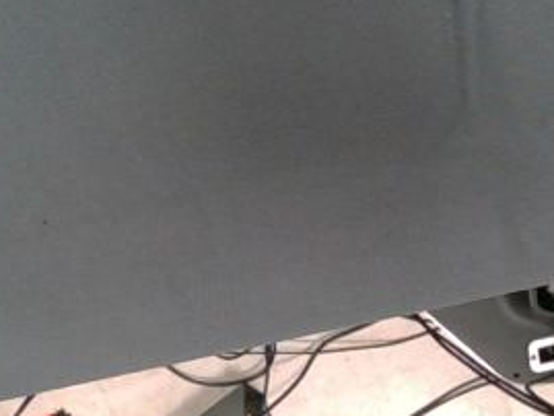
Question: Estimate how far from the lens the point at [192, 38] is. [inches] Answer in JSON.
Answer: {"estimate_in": 8.2}

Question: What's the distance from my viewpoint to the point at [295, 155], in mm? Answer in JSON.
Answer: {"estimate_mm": 226}

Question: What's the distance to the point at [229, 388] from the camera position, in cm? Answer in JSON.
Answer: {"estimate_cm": 147.2}

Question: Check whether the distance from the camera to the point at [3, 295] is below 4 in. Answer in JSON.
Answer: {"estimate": false}

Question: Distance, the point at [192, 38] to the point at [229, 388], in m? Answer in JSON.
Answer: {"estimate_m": 1.321}

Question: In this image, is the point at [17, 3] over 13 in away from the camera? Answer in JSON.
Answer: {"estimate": false}

